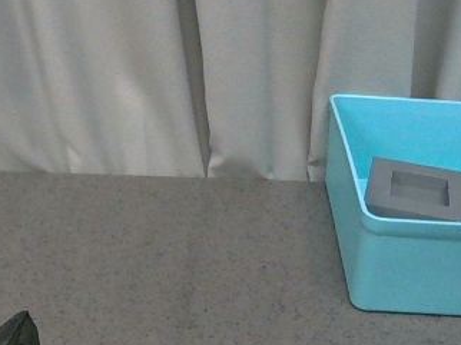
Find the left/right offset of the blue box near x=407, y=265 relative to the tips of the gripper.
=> Right by 0.142 metres
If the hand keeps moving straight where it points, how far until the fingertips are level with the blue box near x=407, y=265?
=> 0.292 metres
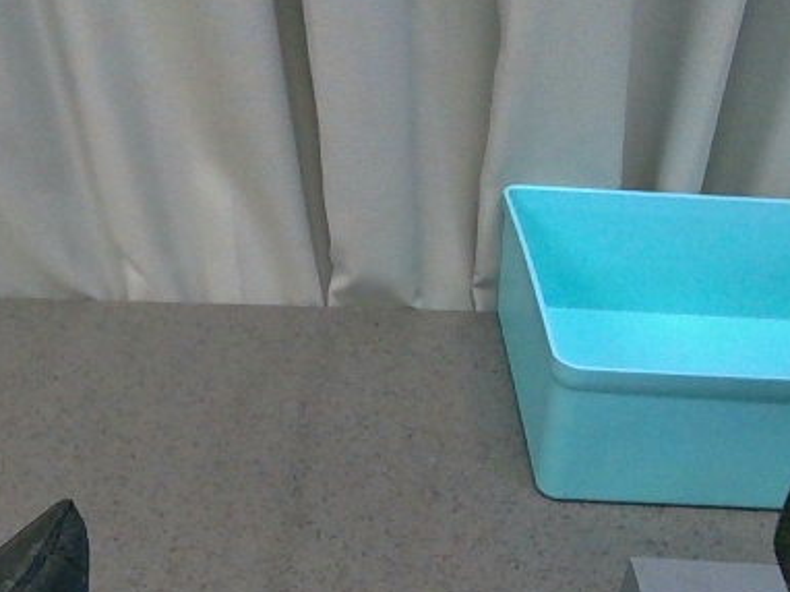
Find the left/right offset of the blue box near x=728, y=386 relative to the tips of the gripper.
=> Right by 0.186 metres
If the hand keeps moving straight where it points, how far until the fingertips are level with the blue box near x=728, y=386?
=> 0.279 metres
